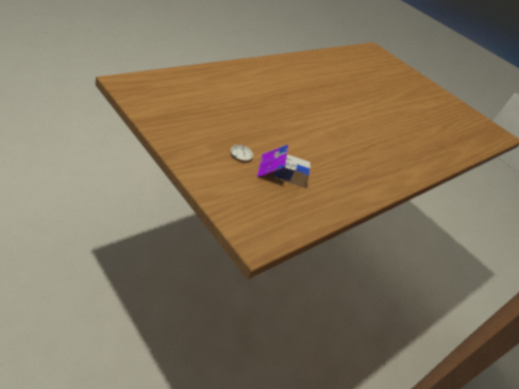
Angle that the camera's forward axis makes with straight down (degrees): 49
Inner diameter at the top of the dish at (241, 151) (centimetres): 5.3
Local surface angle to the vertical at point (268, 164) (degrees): 43
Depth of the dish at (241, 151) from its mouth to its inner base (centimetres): 0.7
